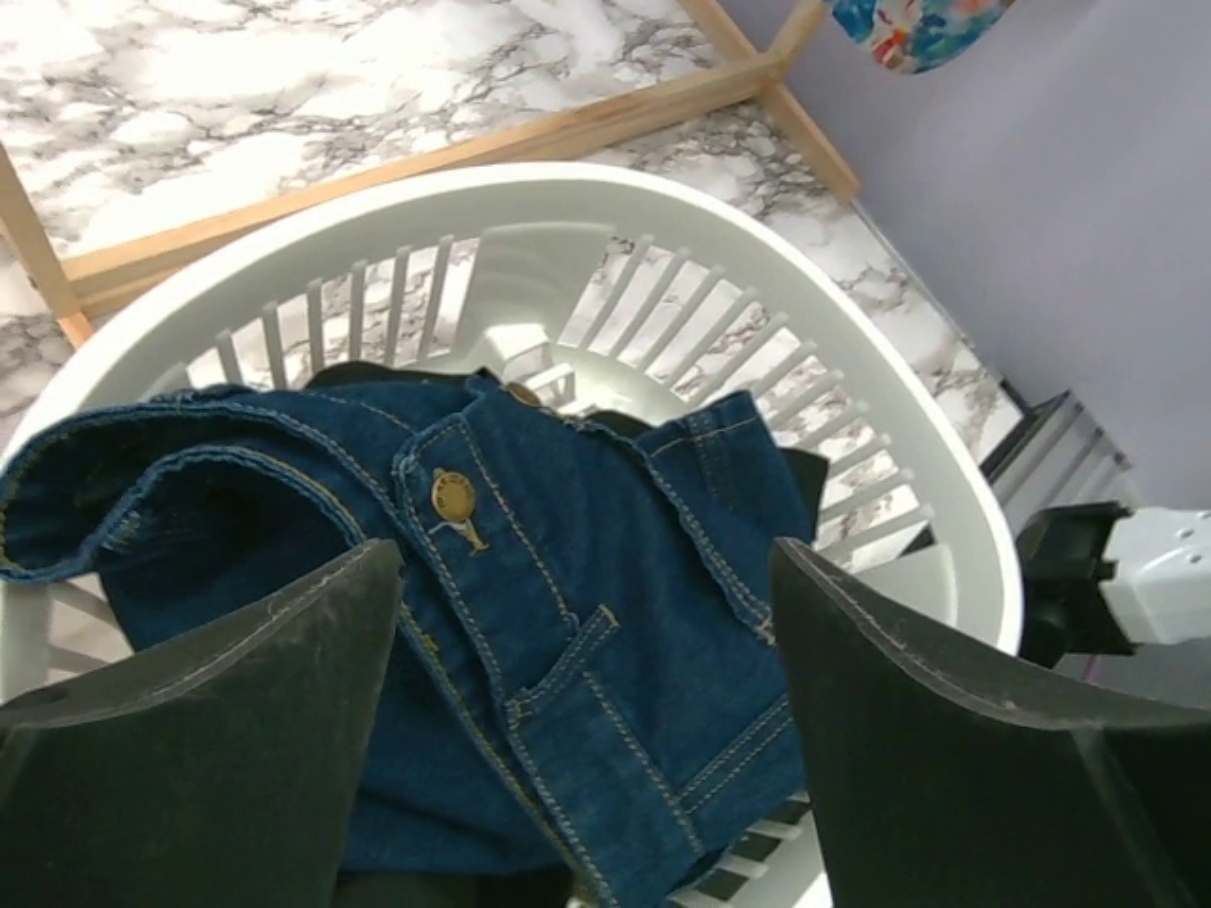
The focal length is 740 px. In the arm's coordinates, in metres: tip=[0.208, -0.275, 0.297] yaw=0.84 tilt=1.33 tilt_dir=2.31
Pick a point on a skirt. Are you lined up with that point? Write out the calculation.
Skirt: at (570, 627)
Going straight down, the gripper lands at: (471, 653)
Offset right in the picture ~ 0.039 m
Offset up in the picture ~ 0.015 m
Picture right, in the arm's axes = (cos(yaw), sin(yaw)) = (cos(0.84), sin(0.84)) = (0.667, 0.745)
Picture up, in the arm's axes = (-sin(yaw), cos(yaw)) = (-0.745, 0.667)
Move = offset right * picture right + offset up * picture up = 0.039 * (0.667, 0.745) + 0.015 * (-0.745, 0.667) = (0.015, 0.039) m
Target = tip + move = (0.208, -0.275) + (0.015, 0.039) = (0.223, -0.236) m
Length of the move = sqrt(0.015**2 + 0.039**2) = 0.042 m
Lined up (within 0.02 m)? 0.042 >= 0.02, so no
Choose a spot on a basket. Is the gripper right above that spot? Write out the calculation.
Basket: at (909, 475)
Going straight down, the gripper lands at: (471, 653)
Offset right in the picture ~ 0.237 m
Offset up in the picture ~ 0.117 m
Picture right, in the arm's axes = (cos(yaw), sin(yaw)) = (cos(0.84), sin(0.84)) = (0.667, 0.745)
Picture up, in the arm's axes = (-sin(yaw), cos(yaw)) = (-0.745, 0.667)
Move = offset right * picture right + offset up * picture up = 0.237 * (0.667, 0.745) + 0.117 * (-0.745, 0.667) = (0.071, 0.255) m
Target = tip + move = (0.208, -0.275) + (0.071, 0.255) = (0.279, -0.020) m
Length of the move = sqrt(0.071**2 + 0.255**2) = 0.265 m
Lined up (within 0.02 m)? 0.265 >= 0.02, so no
